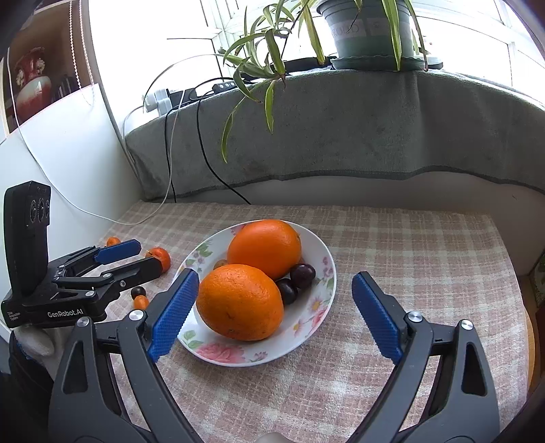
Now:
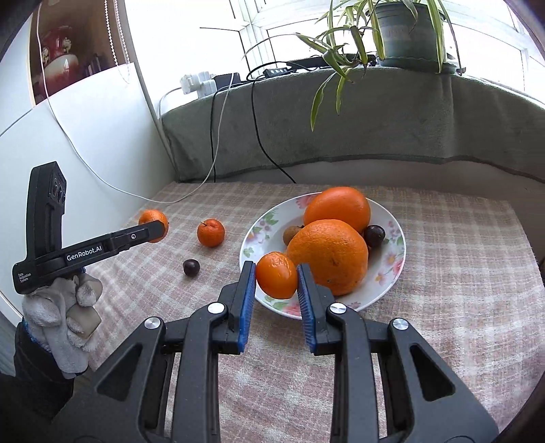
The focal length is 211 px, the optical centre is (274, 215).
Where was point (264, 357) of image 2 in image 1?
[187, 387]
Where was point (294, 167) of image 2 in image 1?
[246, 187]
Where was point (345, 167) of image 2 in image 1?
[297, 186]
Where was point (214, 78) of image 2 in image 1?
[169, 96]
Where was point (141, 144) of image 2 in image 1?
[108, 166]
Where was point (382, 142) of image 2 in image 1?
[334, 157]
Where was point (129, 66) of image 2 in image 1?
[94, 87]
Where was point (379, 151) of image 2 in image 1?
[332, 167]
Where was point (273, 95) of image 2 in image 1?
[218, 114]
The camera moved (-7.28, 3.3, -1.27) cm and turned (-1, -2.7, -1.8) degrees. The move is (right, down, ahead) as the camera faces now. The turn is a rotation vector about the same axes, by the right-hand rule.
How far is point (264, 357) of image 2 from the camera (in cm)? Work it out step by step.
Match in image 1: (187, 387)
Lens distortion: too large to triangulate
Depth ~ 15.6 cm
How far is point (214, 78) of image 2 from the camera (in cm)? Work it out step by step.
Match in image 1: (169, 96)
Lens distortion: too large to triangulate
Depth ~ 40.0 cm
